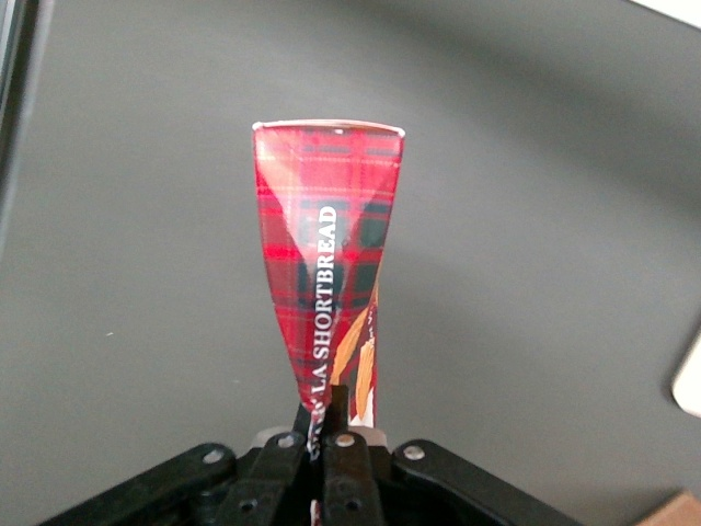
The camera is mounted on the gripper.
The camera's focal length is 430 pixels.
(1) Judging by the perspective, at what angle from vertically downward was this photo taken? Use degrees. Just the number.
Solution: 11
